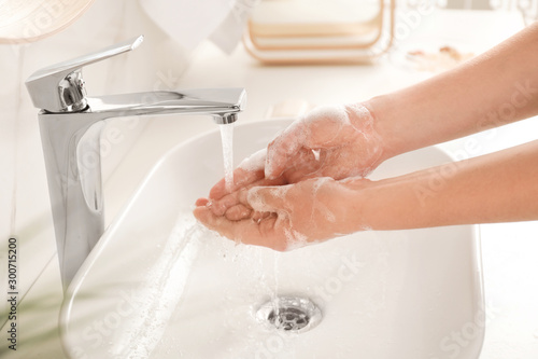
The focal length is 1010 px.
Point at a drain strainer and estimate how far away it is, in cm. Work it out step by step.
Pixel: (289, 314)
Edges: (256, 313), (321, 316)
Size in pixels = √((321 − 256)² + (316 − 313)²) = 65 px
Actual size ≈ 6.6 cm
Depth = focal length × actual size / size in pixels = 1010 × 6.6 / 65 = 102.6 cm
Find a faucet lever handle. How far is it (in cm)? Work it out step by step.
Pixel: (69, 80)
Edges: (33, 102), (142, 36)
Size in pixels = √((142 − 33)² + (102 − 36)²) = 127 px
Actual size ≈ 11.1 cm
Depth = focal length × actual size / size in pixels = 1010 × 11.1 / 127 = 88.3 cm
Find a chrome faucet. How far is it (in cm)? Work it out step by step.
Pixel: (84, 129)
Edges: (56, 244), (142, 37)
Size in pixels = √((142 − 56)² + (244 − 37)²) = 224 px
Actual size ≈ 20.1 cm
Depth = focal length × actual size / size in pixels = 1010 × 20.1 / 224 = 90.6 cm
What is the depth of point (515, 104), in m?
1.040
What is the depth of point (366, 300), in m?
1.041
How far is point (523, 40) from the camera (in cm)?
102.5
